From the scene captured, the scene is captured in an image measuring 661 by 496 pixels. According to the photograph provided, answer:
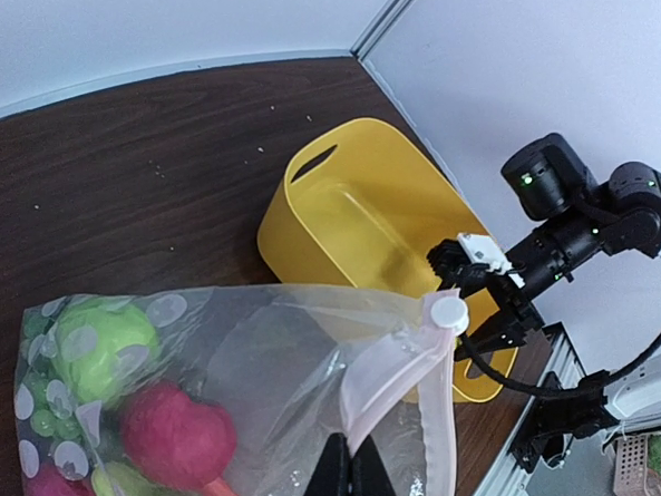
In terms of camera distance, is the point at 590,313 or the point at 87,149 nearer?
the point at 87,149

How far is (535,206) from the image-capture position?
11.97 inches

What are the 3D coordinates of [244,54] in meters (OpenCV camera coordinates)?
(-0.140, -0.311, 0.537)

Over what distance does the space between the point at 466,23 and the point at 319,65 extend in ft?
0.909

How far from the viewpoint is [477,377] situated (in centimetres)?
37.0

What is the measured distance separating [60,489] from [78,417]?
0.059 metres

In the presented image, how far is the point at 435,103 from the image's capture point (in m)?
0.665

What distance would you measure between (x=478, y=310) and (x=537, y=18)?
0.484 metres

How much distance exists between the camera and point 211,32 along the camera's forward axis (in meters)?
0.455

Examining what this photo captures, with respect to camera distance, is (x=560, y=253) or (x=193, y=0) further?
(x=193, y=0)

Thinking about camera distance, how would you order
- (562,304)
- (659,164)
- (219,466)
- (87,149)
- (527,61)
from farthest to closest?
(562,304) > (527,61) > (659,164) > (87,149) > (219,466)

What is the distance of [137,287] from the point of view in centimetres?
32.5

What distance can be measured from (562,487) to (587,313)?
1.102 ft

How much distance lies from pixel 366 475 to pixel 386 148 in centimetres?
41.7

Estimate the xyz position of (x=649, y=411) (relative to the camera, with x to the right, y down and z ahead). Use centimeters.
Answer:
(67.8, 34.8, 54.2)

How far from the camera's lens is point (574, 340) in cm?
64.1

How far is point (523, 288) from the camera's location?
320 mm

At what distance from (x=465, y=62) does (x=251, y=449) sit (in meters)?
0.667

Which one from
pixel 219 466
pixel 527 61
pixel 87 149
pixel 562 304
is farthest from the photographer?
pixel 562 304

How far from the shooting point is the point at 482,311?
45.0 cm

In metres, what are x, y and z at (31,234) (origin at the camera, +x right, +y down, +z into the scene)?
(-0.292, -0.015, 0.286)

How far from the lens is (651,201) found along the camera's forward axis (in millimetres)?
233

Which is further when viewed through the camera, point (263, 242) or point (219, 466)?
point (263, 242)
